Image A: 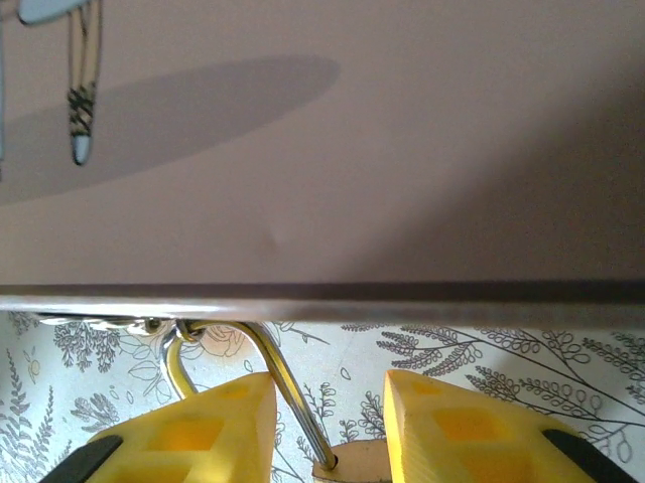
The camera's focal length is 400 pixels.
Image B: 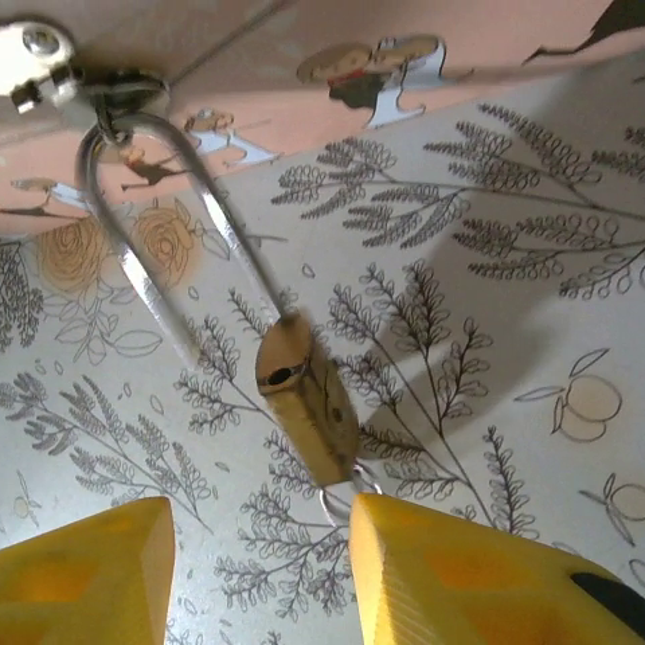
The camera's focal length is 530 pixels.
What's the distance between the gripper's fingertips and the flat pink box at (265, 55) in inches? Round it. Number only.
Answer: 3
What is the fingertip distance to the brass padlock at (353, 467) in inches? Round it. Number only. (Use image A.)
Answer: 2
